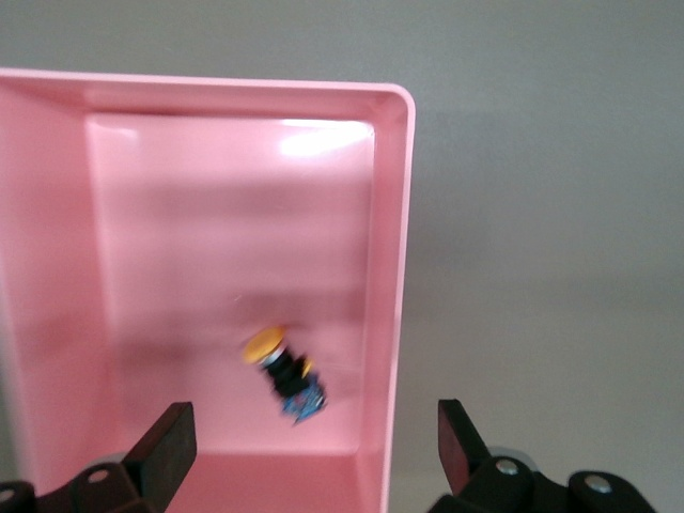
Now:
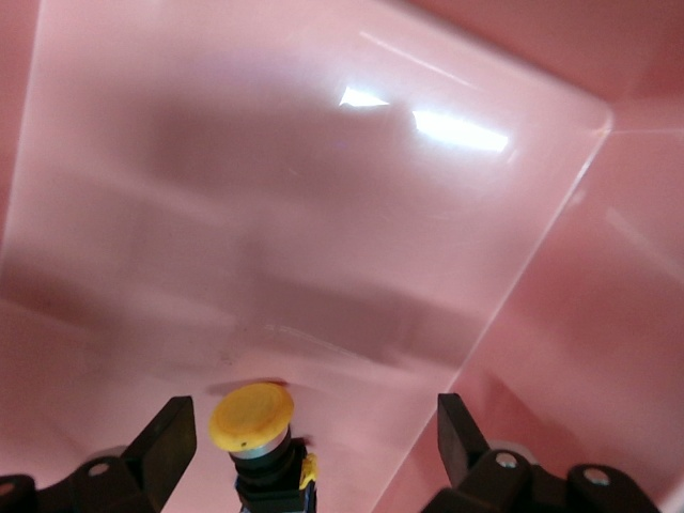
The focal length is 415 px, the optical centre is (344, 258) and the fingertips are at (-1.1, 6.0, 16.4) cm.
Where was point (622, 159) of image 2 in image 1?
[382, 141]
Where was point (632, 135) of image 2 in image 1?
[382, 129]
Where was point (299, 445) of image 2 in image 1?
[304, 359]
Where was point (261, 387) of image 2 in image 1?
[266, 330]
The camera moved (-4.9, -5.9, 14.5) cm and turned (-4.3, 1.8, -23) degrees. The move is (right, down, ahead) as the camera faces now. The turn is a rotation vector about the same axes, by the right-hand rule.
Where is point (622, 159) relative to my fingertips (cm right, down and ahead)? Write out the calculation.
Match in image 1: (382, 141)
Lens distortion: small
Corrected for the turn = (382, 141) rotated by (4.3, -1.8, 23) degrees = (420, 130)
Parallax in x = 420 − 622 = -202 px
Pixels from centre = 420 − 344 = 76 px
Depth = (focal length × move right − pixels from centre × move ahead) ÷ parallax = (415 × (-4.9) − 76 × 14.5) ÷ (-202) = (-2033.5 − 1102) ÷ (-202) = -3135.5 ÷ (-202) = 15.5 cm
Right of the camera = (x − centre x) × depth ÷ focal length = (622 − 344) × 15.5 ÷ 415 = 10.4 cm
Down from the camera = (y − centre y) × depth ÷ focal length = (159 − 258) × 15.5 ÷ 415 = -3.7 cm
Offset = (right, down, depth) − fingertips = (10.4, -3.7, 15.5) − (-1.1, 6.0, 16.4) = (11.5, -9.7, -0.9) cm
Would the fingertips close on that exact spot? no
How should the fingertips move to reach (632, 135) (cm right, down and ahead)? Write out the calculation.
Match in image 1: (382, 129)
Lens distortion: small
Corrected for the turn = (382, 129) rotated by (4.3, -1.8, 23) degrees = (425, 119)
Parallax in x = 425 − 632 = -207 px
Pixels from centre = 425 − 344 = 81 px
Depth = (focal length × move right − pixels from centre × move ahead) ÷ parallax = (415 × (-4.9) − 81 × 14.5) ÷ (-207) = (-2033.5 − 1174.5) ÷ (-207) = -3208 ÷ (-207) = 15.5 cm
Right of the camera ≈ 10.9 cm
Down from the camera ≈ -4.7 cm
Offset = (right, down, depth) − fingertips = (10.9, -4.7, 15.5) − (-1.1, 6.0, 16.4) = (12.0, -10.7, -0.9) cm
Would the fingertips close on that exact spot? no
